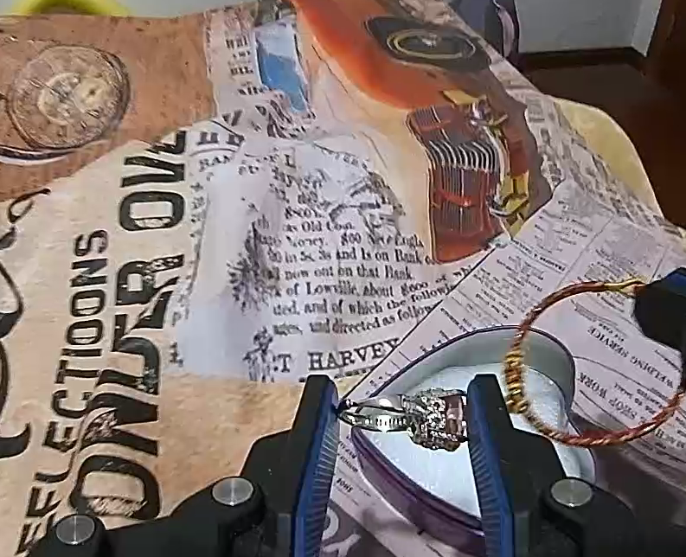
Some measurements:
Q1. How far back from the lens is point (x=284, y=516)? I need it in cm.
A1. 8 cm

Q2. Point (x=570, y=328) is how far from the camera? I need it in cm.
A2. 27 cm

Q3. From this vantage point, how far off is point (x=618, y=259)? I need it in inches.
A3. 12 in

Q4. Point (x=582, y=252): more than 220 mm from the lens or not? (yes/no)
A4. Yes

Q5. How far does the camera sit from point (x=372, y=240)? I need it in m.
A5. 0.31 m

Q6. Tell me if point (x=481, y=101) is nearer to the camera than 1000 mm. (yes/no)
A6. Yes

